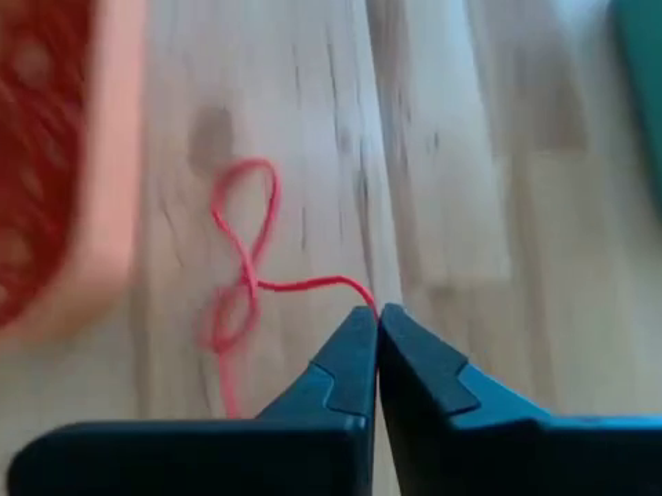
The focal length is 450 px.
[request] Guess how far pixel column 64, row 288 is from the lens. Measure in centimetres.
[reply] 9.5 centimetres
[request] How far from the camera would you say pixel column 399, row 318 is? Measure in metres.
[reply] 0.096 metres
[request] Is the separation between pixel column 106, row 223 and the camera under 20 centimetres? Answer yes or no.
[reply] yes
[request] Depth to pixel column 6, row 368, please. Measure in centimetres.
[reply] 14.5 centimetres
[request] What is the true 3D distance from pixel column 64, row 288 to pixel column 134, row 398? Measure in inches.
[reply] 2.6 inches
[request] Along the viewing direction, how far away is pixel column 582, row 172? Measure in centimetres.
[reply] 18.1 centimetres
